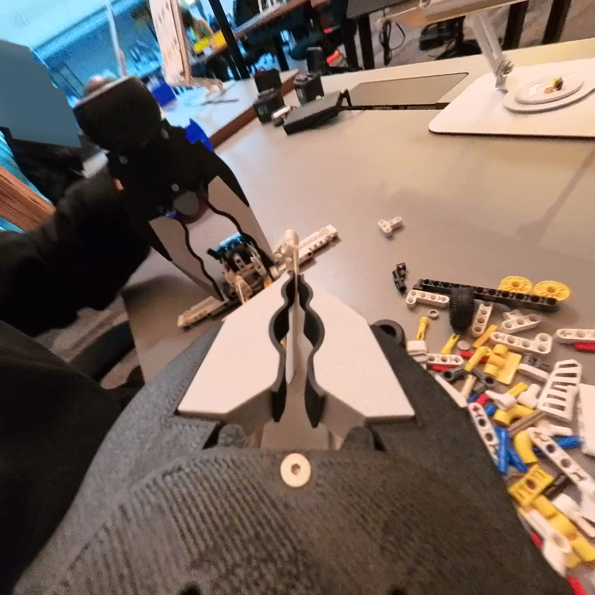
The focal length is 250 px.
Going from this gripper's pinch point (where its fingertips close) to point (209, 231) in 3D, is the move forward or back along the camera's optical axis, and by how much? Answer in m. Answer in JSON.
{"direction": "forward", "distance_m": 0.300}

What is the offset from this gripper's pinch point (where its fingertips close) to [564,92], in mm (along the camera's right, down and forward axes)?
(313, -226, 140)

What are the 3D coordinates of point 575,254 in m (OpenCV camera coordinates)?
(0.221, -0.034, 0.199)

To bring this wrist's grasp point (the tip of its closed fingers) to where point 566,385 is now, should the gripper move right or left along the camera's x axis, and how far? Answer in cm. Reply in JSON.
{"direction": "right", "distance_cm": 16.3}

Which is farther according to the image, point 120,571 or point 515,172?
point 515,172

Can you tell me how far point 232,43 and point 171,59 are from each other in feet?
1.562

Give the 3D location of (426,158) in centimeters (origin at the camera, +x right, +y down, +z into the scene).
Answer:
(17.6, -18.9, 33.9)

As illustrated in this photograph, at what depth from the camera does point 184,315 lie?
328mm

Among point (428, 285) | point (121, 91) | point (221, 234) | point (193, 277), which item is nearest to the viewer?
point (121, 91)

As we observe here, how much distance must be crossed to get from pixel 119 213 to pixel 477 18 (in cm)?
46.9

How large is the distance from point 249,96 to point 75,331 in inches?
79.01

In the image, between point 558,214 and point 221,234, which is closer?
point 558,214

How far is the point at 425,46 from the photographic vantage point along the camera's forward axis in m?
2.341

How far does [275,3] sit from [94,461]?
126.48 inches

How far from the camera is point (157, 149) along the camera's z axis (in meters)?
0.216

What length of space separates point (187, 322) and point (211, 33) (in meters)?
4.992

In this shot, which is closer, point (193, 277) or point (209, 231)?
point (193, 277)

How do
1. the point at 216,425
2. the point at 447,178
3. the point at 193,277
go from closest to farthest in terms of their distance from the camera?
1. the point at 216,425
2. the point at 193,277
3. the point at 447,178

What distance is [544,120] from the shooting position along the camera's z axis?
0.953 feet

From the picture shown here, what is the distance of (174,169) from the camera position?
0.737 ft

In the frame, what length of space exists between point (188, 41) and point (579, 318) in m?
5.088

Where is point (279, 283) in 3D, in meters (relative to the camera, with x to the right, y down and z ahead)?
(-0.009, -0.007, 0.120)

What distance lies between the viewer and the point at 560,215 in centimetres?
22.2

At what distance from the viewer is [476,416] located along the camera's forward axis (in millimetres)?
159

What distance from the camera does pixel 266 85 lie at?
657 millimetres

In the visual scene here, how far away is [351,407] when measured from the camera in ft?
0.215

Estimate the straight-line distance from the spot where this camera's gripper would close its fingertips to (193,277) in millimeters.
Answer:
149
